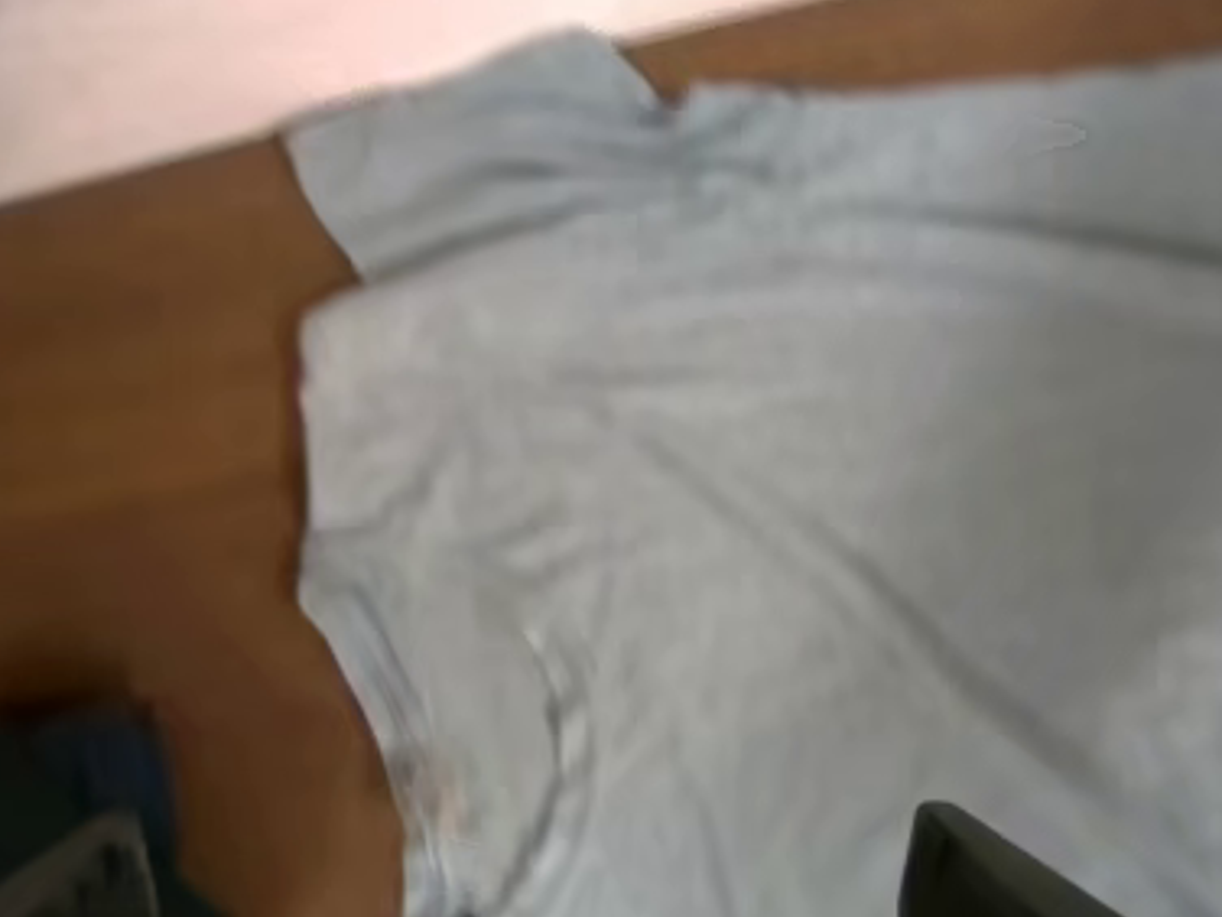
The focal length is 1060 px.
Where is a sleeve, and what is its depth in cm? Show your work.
Position in the image: (463, 160)
Edges: (317, 207), (653, 95)
Size in pixels = √((653 - 317)² + (207 - 95)²) = 354 px
Real size ≈ 15.6 cm
Distance from the camera = focal length · real size / size in pixels = 1060 · 15.6 / 354 = 46.7 cm
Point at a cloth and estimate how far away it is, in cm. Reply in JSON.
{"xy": [940, 440], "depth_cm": 42.7}
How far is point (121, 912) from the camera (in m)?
0.09
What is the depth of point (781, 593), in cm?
42.0
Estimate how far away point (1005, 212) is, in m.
0.44
